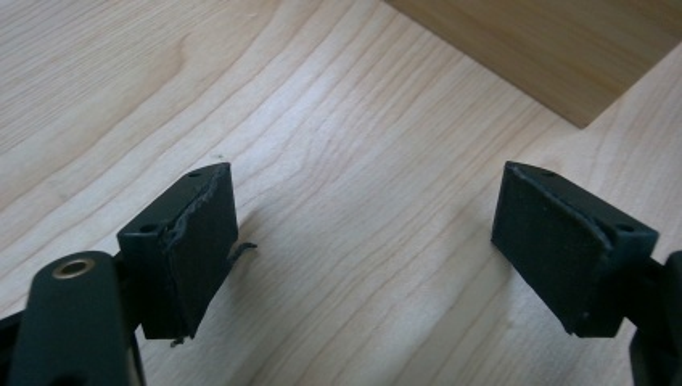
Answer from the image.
Between the spot at pixel x=570, y=272 and the spot at pixel x=431, y=127, which is at greater depth?
Answer: the spot at pixel x=431, y=127
Along the viewing direction, how far away is the spot at pixel x=176, y=320, in cm?
Answer: about 7 cm
Camera distance of the spot at pixel x=430, y=95, in cm?
Answer: about 12 cm
Less than 20 cm from the camera: is that where the spot at pixel x=274, y=121 is? (Y/N)
Answer: Y
For this image, determine the depth of the spot at pixel x=176, y=280. Measure in cm.
Answer: about 6 cm
How far is the spot at pixel x=406, y=201 from where the picture was taken, in cm?
Answer: about 11 cm
I need the actual distance from the spot at pixel x=430, y=95 to the spot at pixel x=274, y=121, not the on-screen one. Measure in cm.
Answer: about 5 cm
